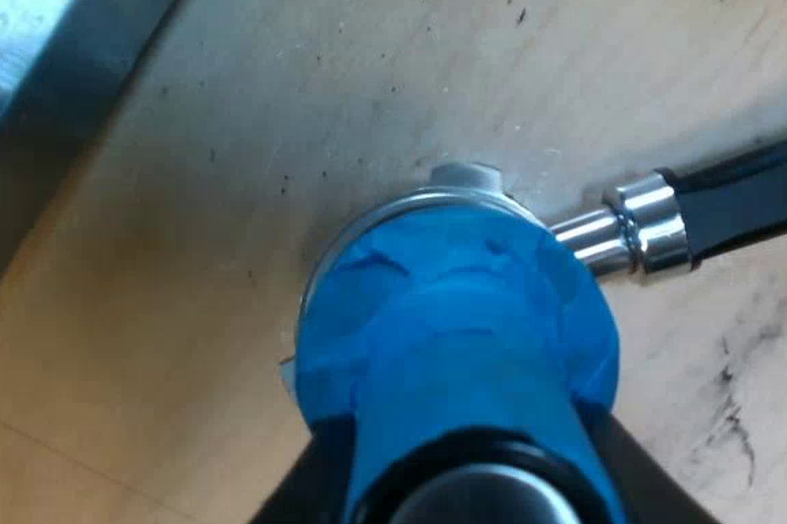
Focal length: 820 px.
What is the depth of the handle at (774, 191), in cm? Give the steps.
Actual span ~ 1.9 cm
Edges: (763, 150), (786, 231)
Apparent span = sqrt((786 - 763)**2 + (231 - 150)**2) = 84 px
Depth = focal length * actual span / apparent span = 820 * 1.9 / 84 = 18.5 cm
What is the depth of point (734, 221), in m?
0.189
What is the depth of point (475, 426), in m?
0.078
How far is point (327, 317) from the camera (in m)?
0.122
